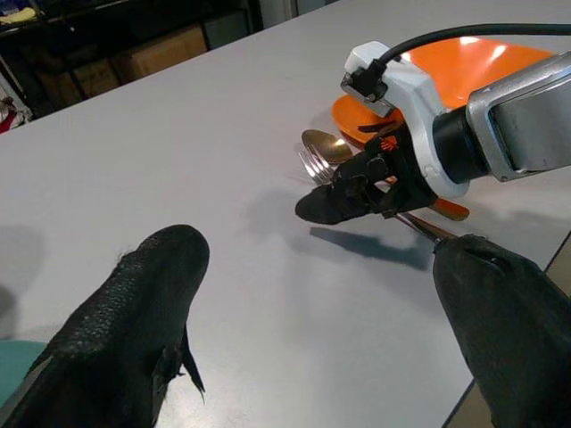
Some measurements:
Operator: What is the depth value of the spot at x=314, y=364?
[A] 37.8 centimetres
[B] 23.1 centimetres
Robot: B
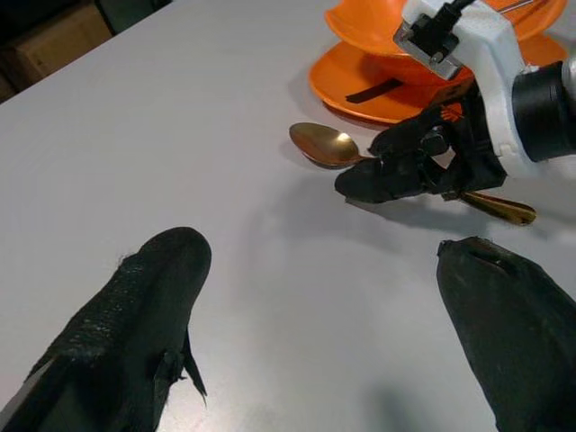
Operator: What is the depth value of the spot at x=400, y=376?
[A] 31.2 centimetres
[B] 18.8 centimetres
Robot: B
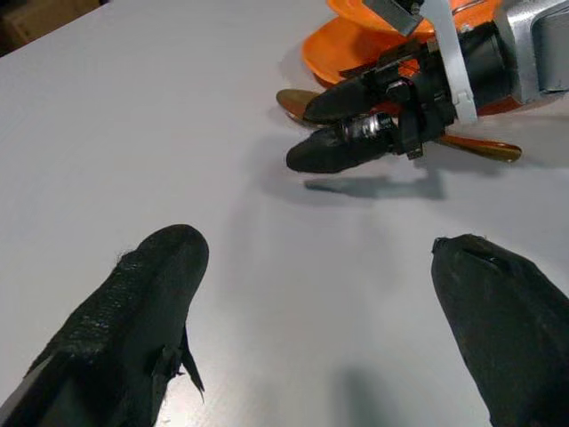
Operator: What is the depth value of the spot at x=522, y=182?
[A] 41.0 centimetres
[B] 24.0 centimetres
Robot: B
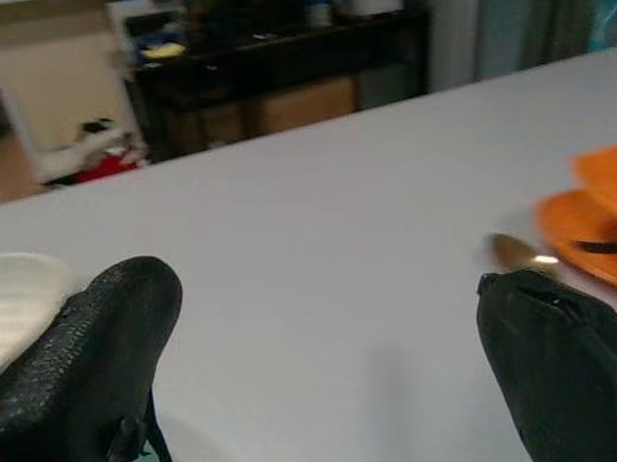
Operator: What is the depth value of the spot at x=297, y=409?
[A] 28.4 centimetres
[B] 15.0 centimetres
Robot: A
